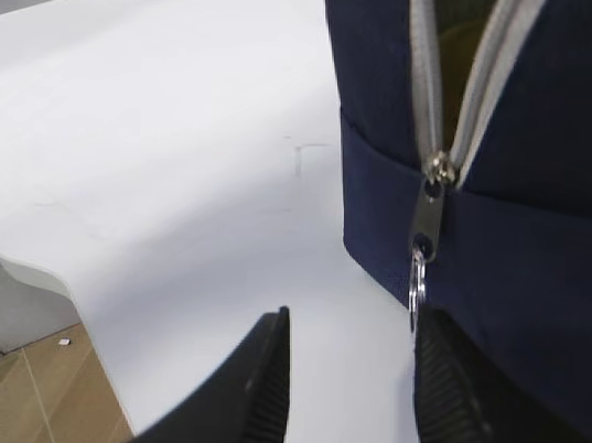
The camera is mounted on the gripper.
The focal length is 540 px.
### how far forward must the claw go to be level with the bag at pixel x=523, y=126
around 12 mm

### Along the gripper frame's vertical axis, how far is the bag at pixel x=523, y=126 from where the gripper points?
47 mm up

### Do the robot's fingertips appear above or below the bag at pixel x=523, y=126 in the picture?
below

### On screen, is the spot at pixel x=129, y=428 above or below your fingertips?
below

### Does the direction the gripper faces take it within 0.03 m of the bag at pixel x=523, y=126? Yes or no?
no

